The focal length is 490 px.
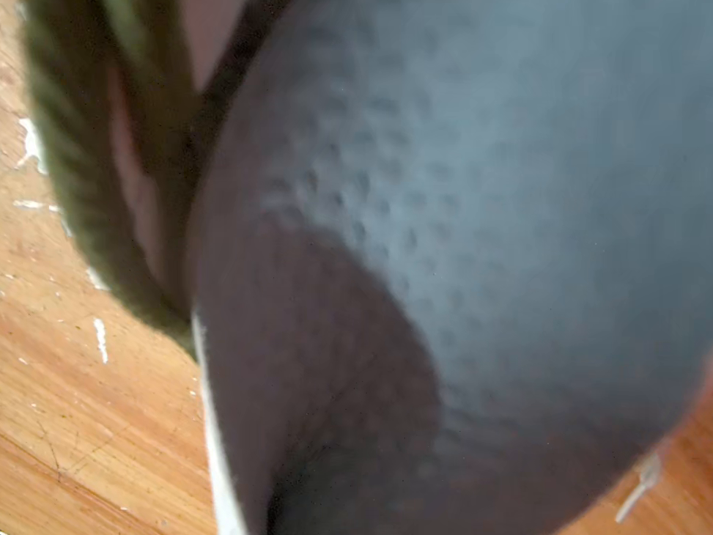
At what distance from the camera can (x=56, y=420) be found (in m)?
0.189

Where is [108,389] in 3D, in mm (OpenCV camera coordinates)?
(-99, 45, 181)

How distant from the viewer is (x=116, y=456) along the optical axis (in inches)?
7.80

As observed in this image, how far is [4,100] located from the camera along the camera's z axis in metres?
0.131

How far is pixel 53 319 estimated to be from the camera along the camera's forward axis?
0.543ft

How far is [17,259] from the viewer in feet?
0.505

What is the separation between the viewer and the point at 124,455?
0.197 meters

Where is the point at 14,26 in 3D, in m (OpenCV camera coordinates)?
(-0.093, -0.062, 0.122)

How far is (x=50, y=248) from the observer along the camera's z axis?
15.3cm

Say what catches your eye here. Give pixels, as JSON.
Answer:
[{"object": "grey-blue insole", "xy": [533, 168]}, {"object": "olive shoe", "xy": [99, 128]}]

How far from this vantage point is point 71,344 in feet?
0.559
